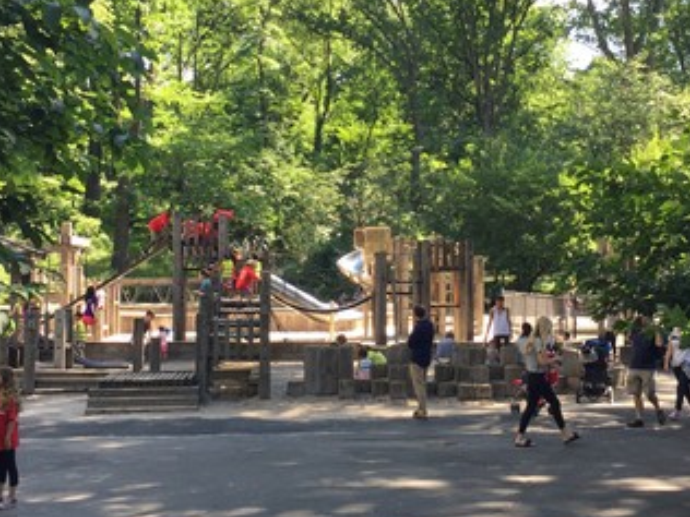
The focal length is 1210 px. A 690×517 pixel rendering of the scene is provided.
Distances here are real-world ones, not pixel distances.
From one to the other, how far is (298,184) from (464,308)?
15.7m

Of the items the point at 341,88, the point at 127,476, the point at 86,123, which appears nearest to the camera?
the point at 86,123

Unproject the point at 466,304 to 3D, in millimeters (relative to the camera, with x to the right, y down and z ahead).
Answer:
(2616, 982, 26089)

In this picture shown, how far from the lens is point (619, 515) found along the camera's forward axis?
36.1 feet

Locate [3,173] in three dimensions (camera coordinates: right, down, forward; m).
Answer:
(-1.51, -0.38, 5.34)

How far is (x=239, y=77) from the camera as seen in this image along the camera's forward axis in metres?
45.7

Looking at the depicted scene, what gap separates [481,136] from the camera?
1780 inches

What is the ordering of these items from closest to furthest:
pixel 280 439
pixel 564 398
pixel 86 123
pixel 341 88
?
pixel 86 123
pixel 280 439
pixel 564 398
pixel 341 88

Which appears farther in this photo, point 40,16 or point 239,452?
point 239,452

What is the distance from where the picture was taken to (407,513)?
36.5 ft

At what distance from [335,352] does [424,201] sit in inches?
929

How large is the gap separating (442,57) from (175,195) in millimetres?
14357

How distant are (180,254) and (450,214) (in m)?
16.3

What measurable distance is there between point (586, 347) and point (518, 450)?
10.0 metres

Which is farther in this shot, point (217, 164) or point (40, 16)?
point (217, 164)

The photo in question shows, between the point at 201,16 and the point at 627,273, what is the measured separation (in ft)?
120

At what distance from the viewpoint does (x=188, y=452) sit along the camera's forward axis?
51.4 ft

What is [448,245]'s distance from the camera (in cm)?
2651

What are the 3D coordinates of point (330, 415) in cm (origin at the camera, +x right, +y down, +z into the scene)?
(-23, 255, 1984)

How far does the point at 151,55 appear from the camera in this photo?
5.95 meters

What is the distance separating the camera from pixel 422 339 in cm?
1918

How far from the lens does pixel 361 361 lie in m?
24.2

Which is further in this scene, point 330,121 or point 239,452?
point 330,121
